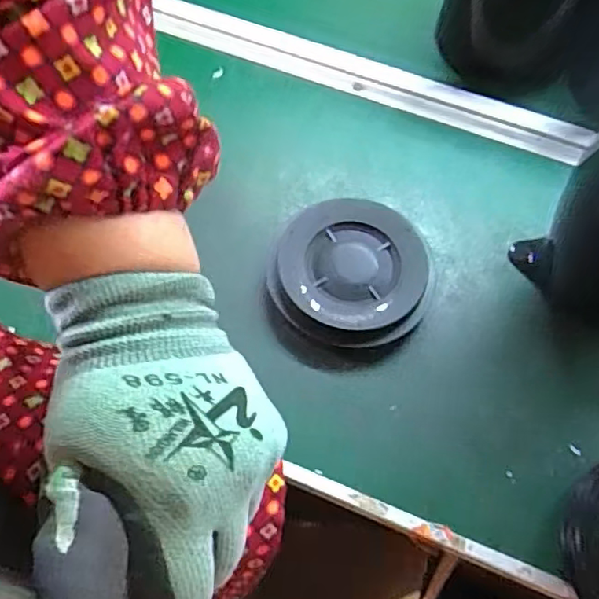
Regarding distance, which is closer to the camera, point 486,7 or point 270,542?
point 270,542

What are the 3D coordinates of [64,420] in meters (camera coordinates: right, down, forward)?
(-0.078, 0.040, 0.193)

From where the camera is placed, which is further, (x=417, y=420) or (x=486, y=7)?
(x=486, y=7)

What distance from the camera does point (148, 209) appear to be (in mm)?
225

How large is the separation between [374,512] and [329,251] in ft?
0.61

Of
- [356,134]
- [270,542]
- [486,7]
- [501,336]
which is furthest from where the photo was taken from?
[486,7]

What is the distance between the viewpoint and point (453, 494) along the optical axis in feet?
1.25

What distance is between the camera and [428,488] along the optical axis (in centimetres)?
38.2

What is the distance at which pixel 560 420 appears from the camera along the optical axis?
1.339 ft

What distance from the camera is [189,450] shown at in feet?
0.62

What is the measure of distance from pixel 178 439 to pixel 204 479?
0.02m

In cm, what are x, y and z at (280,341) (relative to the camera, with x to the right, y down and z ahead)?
(-1.4, 3.0, 42.2)

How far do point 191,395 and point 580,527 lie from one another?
11.82 inches

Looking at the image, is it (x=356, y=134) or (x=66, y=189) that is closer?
(x=66, y=189)

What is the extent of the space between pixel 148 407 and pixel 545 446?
30.7 centimetres

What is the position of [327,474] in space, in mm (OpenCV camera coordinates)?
(18, 115, 384)

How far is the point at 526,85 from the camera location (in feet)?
1.78

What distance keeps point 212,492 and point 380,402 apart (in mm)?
235

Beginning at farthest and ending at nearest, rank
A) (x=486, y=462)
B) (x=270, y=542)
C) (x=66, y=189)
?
(x=486, y=462)
(x=270, y=542)
(x=66, y=189)

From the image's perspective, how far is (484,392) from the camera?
0.42 metres

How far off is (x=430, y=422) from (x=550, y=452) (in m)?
0.08

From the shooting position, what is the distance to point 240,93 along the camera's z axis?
0.53 meters

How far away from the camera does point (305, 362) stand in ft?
1.37
